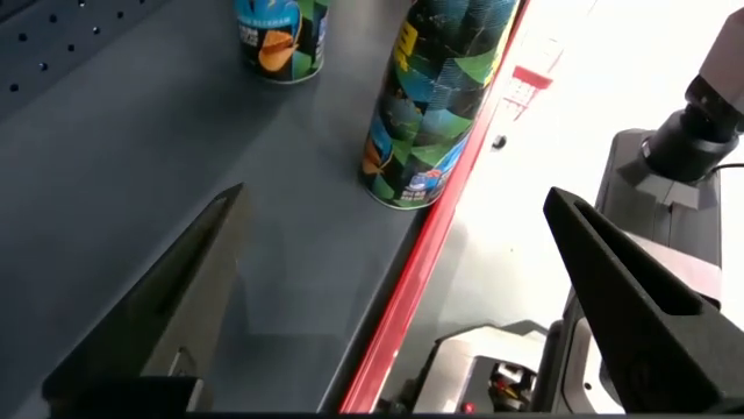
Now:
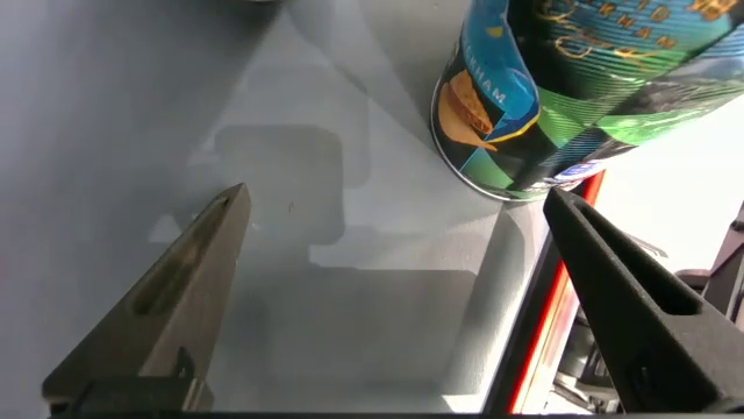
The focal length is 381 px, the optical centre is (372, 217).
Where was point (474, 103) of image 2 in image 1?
[373, 150]
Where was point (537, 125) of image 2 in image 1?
[394, 154]
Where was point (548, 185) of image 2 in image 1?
[409, 193]
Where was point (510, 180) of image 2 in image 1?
[393, 191]
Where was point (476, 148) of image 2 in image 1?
[376, 174]
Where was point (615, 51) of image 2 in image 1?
[405, 123]
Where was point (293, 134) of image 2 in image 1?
[285, 165]
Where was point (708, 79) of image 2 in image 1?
[434, 131]
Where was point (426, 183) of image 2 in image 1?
[350, 193]
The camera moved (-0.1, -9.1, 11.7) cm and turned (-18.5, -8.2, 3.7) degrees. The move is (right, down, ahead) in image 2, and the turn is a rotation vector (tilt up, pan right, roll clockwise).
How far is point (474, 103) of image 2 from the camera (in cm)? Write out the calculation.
In image 1: (373, 150)
Lens distortion: small
Without the rotation = (373, 150) rotated by (18.5, 8.2, -3.7) degrees = (423, 7)
Shift in y = 7 - 103 = -96 px
Pixels from centre = 7 - 217 = -210 px
Depth = (focal length * move down - pixels from centre * move ahead) / shift = (381 * (-9.1) - (-210) * 11.7) / (-96) = (-3467.1 - (-2457)) / (-96) = -1010.1 / (-96) = 10.5 cm
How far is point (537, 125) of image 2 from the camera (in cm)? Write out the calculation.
In image 1: (394, 154)
Lens distortion: small
Without the rotation = (394, 154) rotated by (18.5, 8.2, -3.7) degrees = (447, 9)
Shift in y = 9 - 125 = -116 px
Pixels from centre = 9 - 217 = -208 px
Depth = (focal length * move down - pixels from centre * move ahead) / shift = (381 * (-9.1) - (-208) * 11.7) / (-116) = (-3467.1 - (-2433.6)) / (-116) = -1033.5 / (-116) = 8.9 cm
